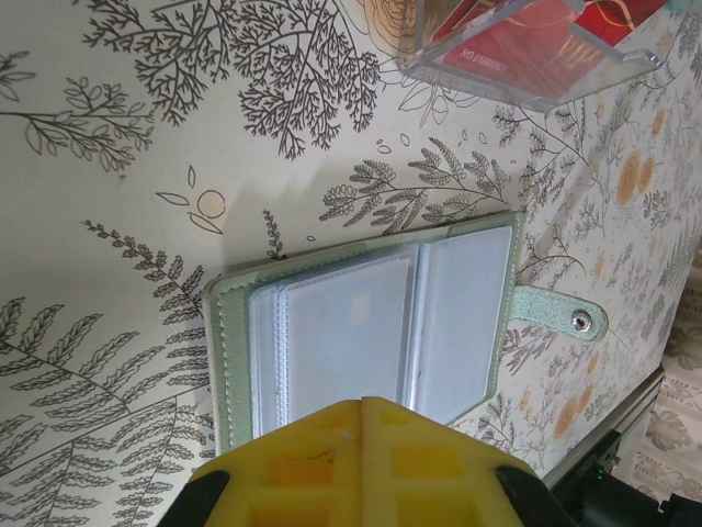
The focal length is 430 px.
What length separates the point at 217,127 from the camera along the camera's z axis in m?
0.10

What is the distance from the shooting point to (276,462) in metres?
0.07

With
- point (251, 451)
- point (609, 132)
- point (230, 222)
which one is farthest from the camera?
point (609, 132)

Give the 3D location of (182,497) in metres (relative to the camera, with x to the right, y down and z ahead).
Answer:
(-0.024, 0.032, 0.058)

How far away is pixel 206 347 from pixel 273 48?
0.259 feet

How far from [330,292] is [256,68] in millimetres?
64

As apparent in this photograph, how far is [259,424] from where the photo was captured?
4.98 inches

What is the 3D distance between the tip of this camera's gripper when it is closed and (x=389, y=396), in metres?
0.07

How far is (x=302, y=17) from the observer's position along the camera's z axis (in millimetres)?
111

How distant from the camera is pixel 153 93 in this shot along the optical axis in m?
0.09

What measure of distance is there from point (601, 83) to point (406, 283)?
120 millimetres

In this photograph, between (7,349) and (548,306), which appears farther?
(548,306)

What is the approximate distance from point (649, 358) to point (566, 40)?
21.90 inches

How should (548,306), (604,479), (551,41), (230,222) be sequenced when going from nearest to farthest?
(230,222)
(551,41)
(548,306)
(604,479)

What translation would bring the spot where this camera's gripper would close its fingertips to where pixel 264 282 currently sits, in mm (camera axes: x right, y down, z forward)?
(-26, -29, 24)

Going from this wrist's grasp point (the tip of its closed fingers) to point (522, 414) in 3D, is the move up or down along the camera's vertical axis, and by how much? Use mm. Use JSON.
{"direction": "down", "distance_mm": 70}

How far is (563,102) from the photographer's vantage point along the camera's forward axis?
0.19 meters

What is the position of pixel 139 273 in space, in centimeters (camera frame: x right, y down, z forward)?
(-5.1, 0.2, 10.1)

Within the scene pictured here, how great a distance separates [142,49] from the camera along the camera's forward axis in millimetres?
89

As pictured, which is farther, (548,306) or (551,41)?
(548,306)

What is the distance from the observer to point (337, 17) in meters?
0.12

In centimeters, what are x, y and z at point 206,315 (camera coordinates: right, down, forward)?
(-3.8, 1.3, 11.0)

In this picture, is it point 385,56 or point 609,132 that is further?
point 609,132

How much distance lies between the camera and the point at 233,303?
0.370 feet

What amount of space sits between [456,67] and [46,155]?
0.12m

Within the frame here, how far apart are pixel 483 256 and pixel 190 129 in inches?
5.20

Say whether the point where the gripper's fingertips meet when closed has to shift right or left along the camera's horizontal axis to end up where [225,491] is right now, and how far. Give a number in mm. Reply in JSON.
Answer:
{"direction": "left", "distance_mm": 20}
